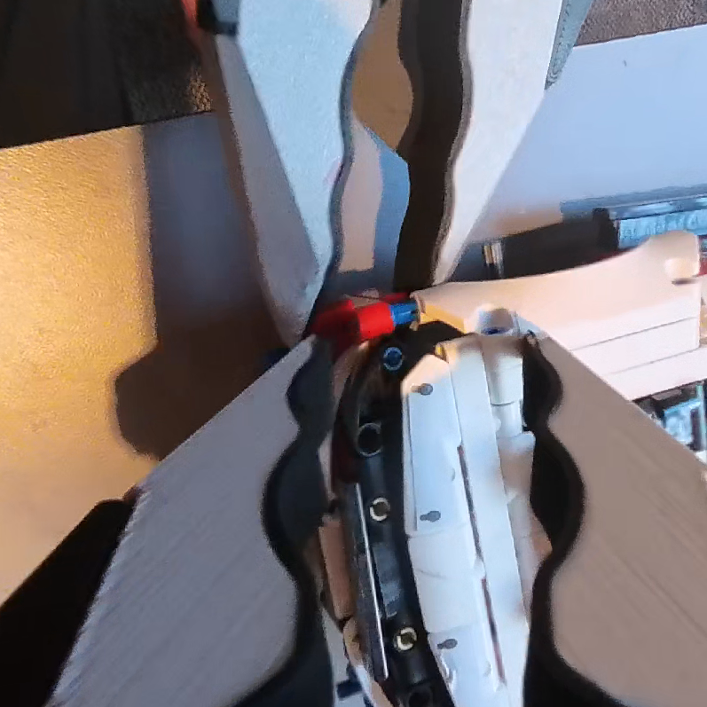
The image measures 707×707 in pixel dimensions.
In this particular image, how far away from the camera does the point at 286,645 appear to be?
7.2 centimetres

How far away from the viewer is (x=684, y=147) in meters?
0.232

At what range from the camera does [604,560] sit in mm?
79

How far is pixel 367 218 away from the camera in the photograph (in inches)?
8.10

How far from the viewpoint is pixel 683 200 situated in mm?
202

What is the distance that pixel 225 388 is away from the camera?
20.2cm

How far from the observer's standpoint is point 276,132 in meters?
0.134
